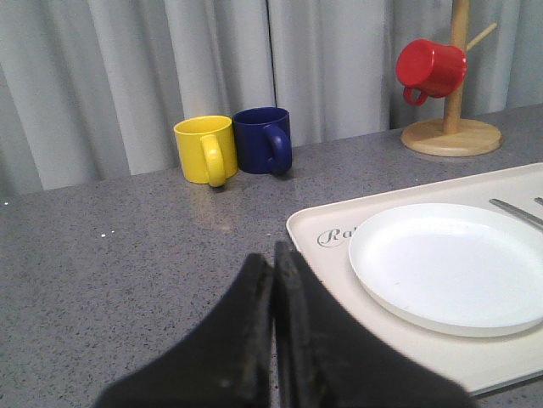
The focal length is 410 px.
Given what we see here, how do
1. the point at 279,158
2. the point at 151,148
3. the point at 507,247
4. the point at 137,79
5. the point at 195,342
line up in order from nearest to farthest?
the point at 195,342
the point at 507,247
the point at 279,158
the point at 137,79
the point at 151,148

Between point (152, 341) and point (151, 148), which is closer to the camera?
point (152, 341)

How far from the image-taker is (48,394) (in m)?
0.319

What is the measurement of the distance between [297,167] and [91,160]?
34.0 centimetres

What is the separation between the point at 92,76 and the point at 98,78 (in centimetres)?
1.0

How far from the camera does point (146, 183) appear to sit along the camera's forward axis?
0.655 metres

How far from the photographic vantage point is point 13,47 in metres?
0.581

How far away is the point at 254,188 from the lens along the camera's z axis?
59.9cm

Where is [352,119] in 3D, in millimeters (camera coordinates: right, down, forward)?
(141, -115, 730)

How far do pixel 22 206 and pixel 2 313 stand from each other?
0.259 meters

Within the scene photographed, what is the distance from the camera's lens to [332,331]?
7.6 cm

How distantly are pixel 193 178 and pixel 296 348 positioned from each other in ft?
1.870

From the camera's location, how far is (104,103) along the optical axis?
2.170 feet

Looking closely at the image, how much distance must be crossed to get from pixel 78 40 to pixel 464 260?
23.65 inches

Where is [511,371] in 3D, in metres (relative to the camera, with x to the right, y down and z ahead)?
(0.167, 0.130, 0.292)

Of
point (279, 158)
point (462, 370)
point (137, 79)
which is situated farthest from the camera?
point (137, 79)

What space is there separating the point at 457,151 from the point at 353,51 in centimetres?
22.8

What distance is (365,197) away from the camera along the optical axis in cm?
51.6

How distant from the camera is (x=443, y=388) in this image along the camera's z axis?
5.9cm

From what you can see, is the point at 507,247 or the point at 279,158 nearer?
the point at 507,247

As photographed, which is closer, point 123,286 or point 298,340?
point 298,340

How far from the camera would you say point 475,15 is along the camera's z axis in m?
0.708

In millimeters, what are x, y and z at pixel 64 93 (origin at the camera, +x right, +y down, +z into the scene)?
(-314, -139, 633)
